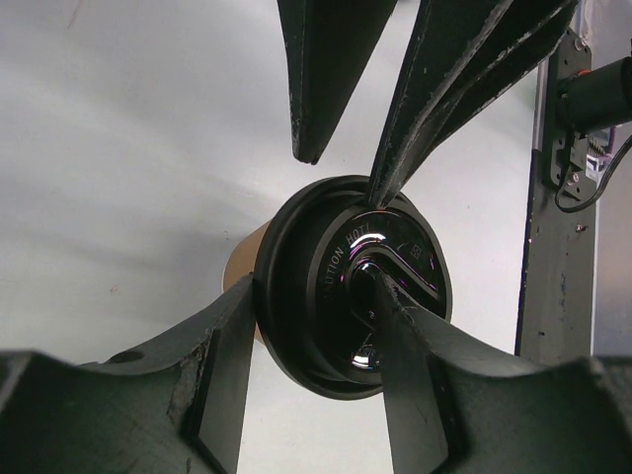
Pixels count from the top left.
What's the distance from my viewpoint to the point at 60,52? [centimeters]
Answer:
19.0 centimeters
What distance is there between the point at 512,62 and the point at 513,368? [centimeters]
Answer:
9.7 centimeters
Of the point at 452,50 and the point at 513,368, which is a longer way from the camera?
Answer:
the point at 452,50
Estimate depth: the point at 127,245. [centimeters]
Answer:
19.8 centimeters
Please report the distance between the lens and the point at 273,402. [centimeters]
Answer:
22.9 centimeters
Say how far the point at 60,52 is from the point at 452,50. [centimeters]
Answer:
19.5 centimeters
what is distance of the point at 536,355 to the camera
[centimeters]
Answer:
36.2 centimeters
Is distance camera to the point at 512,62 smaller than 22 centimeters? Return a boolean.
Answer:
true
